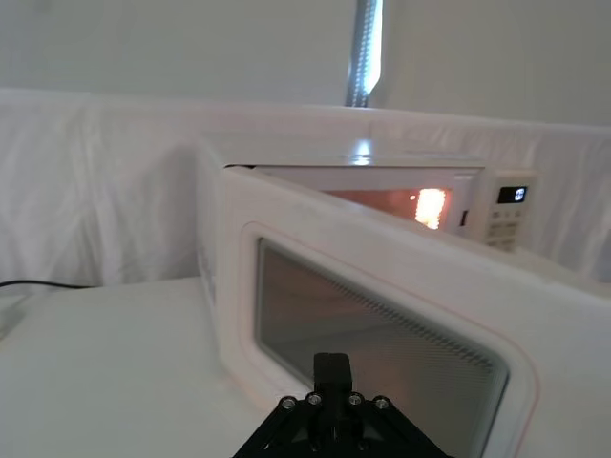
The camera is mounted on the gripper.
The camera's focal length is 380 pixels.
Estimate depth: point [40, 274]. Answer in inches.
25.3 in.
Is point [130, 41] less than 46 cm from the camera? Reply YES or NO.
NO.
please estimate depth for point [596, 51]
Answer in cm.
132.2 cm.
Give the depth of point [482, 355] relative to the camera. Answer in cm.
22.5 cm.
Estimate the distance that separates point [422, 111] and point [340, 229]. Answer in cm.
98.1 cm.
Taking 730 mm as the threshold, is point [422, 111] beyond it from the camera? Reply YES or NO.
YES.
